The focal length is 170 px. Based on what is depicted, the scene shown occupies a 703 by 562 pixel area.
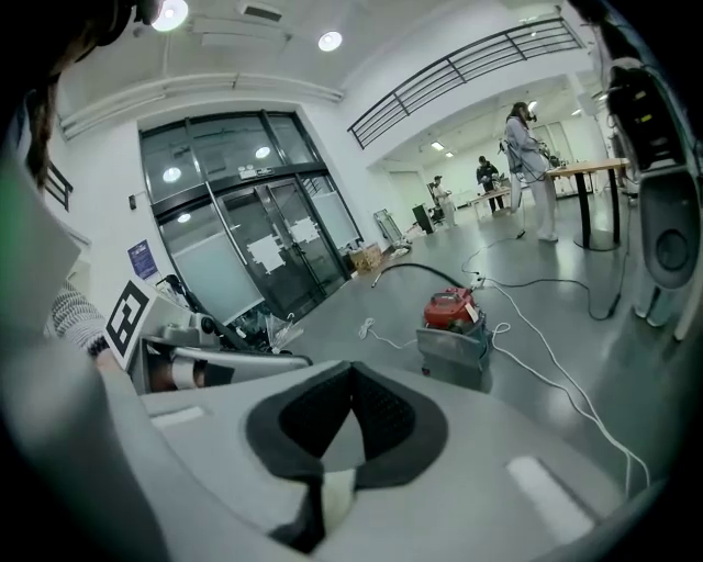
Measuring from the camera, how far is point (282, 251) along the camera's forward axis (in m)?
2.690

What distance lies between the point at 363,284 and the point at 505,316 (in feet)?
7.108

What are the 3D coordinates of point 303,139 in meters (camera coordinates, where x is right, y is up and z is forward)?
(-1.186, 3.430, 3.277)

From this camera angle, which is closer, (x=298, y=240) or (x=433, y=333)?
(x=433, y=333)

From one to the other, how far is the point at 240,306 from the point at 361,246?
2.533 meters

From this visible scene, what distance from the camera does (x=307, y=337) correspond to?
2013 millimetres

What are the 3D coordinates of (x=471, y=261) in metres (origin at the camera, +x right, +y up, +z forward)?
(1.425, 0.213, 1.725)

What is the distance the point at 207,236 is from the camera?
198.9 centimetres

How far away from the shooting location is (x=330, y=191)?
355.4cm

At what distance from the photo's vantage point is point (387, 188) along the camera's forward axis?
14.600ft

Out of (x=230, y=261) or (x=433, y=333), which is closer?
(x=433, y=333)

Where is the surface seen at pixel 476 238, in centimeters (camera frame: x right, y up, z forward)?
(201.9, 66.7, 230.0)

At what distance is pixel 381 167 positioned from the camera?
4431 mm

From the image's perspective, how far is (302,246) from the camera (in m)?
2.942

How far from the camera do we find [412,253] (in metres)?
3.222

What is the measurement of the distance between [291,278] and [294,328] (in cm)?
89.0

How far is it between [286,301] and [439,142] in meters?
6.154

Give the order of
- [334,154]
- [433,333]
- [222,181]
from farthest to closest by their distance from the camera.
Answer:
[334,154]
[222,181]
[433,333]

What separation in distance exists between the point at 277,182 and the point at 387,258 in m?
2.725

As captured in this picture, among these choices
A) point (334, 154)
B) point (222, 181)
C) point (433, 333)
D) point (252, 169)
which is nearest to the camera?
point (433, 333)

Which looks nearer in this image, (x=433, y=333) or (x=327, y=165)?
(x=433, y=333)

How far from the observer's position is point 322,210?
3343 mm

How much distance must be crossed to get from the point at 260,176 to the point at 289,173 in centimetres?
59.7
